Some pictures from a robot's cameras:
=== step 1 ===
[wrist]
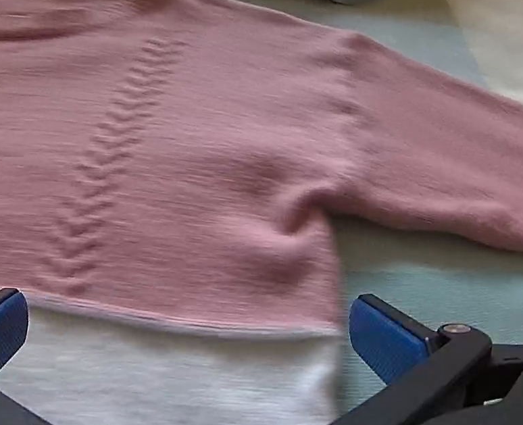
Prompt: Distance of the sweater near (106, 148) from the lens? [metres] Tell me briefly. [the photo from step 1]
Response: 0.24 m or so.

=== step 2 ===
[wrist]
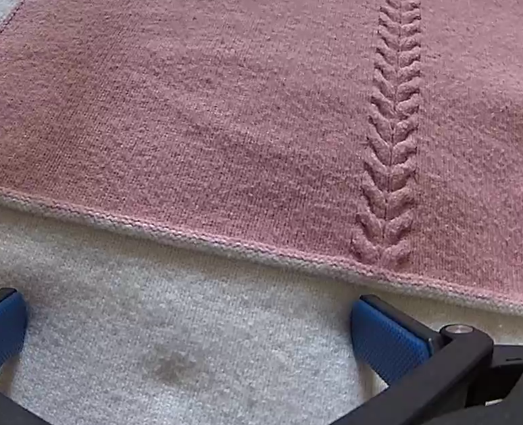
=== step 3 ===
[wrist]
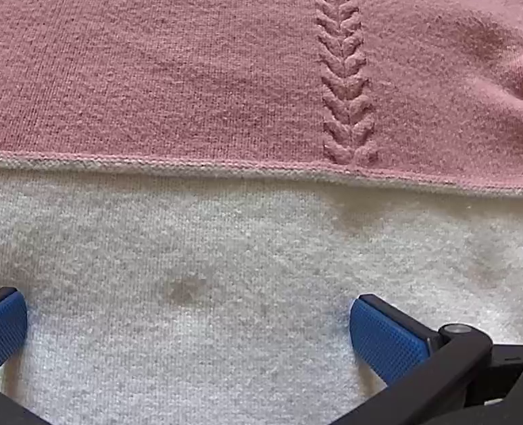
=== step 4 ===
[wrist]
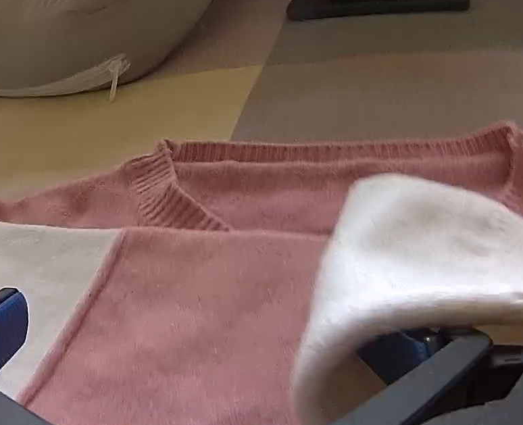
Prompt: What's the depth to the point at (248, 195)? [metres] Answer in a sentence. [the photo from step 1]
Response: It's 0.23 m away.

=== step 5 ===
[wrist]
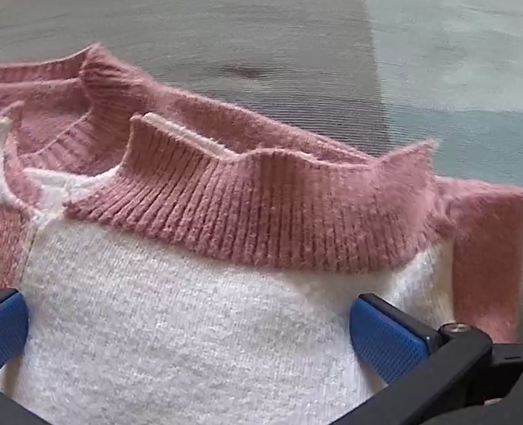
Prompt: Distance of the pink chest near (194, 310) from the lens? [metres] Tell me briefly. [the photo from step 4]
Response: 0.19 m.

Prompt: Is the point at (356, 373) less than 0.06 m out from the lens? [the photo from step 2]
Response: no

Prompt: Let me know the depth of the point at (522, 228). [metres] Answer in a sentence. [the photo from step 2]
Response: Its depth is about 0.17 m.

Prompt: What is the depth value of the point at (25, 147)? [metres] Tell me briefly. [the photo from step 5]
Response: Approximately 0.20 m.

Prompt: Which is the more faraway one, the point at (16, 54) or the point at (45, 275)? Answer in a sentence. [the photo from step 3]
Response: The point at (16, 54) is the more distant one.

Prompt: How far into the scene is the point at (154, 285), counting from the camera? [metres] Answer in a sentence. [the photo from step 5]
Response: I'd say 0.15 m.

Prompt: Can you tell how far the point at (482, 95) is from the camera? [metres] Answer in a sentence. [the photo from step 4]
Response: It's roughly 0.28 m from the lens.

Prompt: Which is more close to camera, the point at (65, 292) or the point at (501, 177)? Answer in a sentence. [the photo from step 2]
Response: The point at (65, 292) is closer.

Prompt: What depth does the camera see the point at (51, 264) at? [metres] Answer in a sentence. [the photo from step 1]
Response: The camera is 0.19 m from the point at (51, 264).

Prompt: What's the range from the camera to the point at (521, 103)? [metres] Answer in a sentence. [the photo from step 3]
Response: It's about 0.20 m away.

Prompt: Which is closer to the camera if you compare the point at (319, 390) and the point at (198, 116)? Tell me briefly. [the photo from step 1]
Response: The point at (319, 390), I think.

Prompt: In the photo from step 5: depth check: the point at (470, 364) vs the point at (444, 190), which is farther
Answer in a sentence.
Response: The point at (444, 190) is the more distant one.

